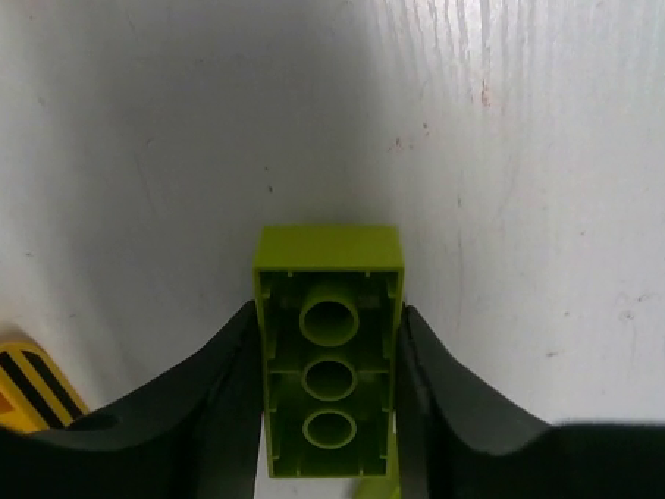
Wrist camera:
Would you say the surface at (53, 330) or the surface at (206, 62) is farther from the camera?
(a) the surface at (53, 330)
(b) the surface at (206, 62)
a
What is the distance between the camera and the surface at (11, 156)?
(a) 22.7 centimetres
(b) 12.9 centimetres
b
Work out how far the surface at (226, 151) is from the camera's viewpoint.
(a) 12.9 centimetres
(b) 7.2 centimetres
(c) 23.1 centimetres
a
please estimate depth for the surface at (404, 234)
(a) 14.0 centimetres
(b) 8.8 centimetres
a
How far would I have to move to get from the surface at (226, 151) to the surface at (38, 63) in a straight line?
(a) 7.8 centimetres
(b) 4.1 centimetres
b
Can you tell how far the surface at (46, 300) is from the camera?
(a) 14.7 centimetres
(b) 10.3 centimetres
a
Looking at this photo, what's the depth of the surface at (38, 63)?
(a) 11.9 centimetres
(b) 46.2 centimetres
(c) 23.5 centimetres
(d) 90.8 centimetres
a
